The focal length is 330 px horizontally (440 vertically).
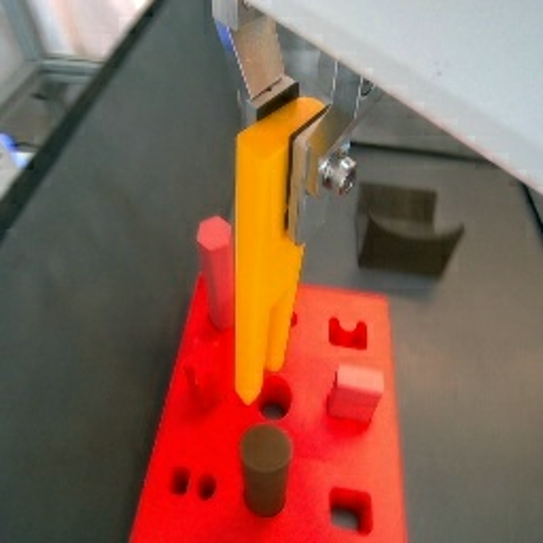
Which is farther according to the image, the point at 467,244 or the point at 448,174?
the point at 448,174

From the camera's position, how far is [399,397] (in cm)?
38.8

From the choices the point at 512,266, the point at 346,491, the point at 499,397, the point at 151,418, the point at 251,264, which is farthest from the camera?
the point at 512,266

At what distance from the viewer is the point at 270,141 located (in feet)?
0.392

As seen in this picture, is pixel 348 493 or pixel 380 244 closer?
pixel 348 493

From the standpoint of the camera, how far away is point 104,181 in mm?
378

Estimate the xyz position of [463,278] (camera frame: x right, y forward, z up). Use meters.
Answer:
(0.285, 0.473, -0.005)

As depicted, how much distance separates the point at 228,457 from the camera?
31.0 cm

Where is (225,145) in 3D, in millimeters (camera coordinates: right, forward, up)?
(-68, 574, 167)

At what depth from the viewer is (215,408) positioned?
0.332m

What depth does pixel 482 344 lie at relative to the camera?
1.383 ft

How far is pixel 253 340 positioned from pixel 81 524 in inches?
8.87

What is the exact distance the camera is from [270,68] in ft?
0.417

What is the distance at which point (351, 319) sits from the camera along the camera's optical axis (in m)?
0.383

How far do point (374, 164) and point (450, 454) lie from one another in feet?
1.261

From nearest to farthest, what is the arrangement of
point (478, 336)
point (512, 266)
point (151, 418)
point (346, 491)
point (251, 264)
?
point (251, 264) < point (346, 491) < point (151, 418) < point (478, 336) < point (512, 266)

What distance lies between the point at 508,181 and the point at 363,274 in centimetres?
32.4

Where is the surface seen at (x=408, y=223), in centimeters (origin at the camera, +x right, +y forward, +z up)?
(22.4, 51.7, 5.9)

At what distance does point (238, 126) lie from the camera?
2.037ft

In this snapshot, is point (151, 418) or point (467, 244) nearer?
point (151, 418)

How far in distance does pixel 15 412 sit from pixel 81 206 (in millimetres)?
161

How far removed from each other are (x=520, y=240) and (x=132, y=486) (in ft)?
1.933

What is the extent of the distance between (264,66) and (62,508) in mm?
301
